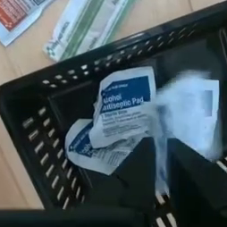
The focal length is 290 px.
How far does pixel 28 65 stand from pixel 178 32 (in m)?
0.093

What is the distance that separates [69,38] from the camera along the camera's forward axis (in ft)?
0.590

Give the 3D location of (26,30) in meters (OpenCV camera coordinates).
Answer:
(-0.053, -0.051, 0.177)

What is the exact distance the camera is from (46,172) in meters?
0.154

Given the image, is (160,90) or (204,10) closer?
(204,10)

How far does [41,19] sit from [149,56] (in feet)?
0.234

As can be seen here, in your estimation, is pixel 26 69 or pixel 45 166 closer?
pixel 45 166

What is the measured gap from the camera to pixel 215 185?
6.7 cm

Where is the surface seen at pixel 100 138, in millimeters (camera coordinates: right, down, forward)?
(-7, 15, 177)

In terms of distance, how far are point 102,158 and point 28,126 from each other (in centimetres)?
5.5

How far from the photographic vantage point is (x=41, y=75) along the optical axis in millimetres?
130

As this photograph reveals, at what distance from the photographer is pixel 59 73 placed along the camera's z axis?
0.136m

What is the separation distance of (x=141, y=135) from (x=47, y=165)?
0.057m

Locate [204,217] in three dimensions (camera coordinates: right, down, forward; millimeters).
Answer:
(21, 24, 66)

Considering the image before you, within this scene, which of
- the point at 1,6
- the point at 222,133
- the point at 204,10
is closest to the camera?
the point at 204,10

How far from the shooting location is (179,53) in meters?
0.190

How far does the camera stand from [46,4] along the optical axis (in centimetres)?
17.7

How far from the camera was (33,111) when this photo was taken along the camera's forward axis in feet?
0.522

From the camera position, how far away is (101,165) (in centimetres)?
18.5

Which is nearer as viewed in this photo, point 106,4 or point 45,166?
point 45,166

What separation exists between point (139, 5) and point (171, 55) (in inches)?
1.51

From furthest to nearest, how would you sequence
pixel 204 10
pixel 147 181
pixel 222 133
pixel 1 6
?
pixel 222 133 → pixel 1 6 → pixel 204 10 → pixel 147 181

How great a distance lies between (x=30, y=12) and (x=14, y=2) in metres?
0.010
